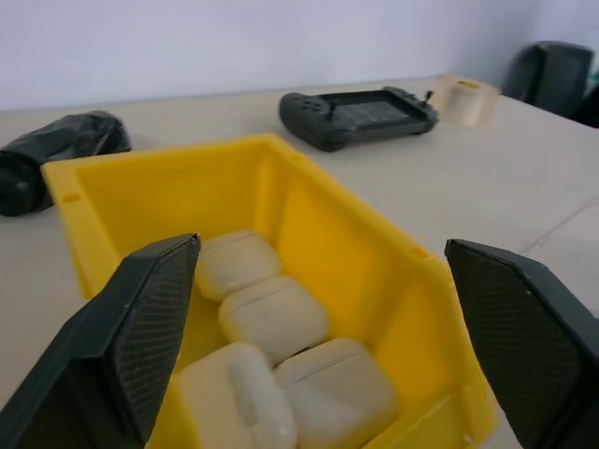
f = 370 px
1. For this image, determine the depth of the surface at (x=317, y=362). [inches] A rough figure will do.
7
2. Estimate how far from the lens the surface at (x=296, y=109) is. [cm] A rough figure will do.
47
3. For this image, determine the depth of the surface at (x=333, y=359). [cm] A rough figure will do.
19
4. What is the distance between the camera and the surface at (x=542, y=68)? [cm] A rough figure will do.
89
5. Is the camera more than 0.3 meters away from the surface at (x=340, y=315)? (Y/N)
N
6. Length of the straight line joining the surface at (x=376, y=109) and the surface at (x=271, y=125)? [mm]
159
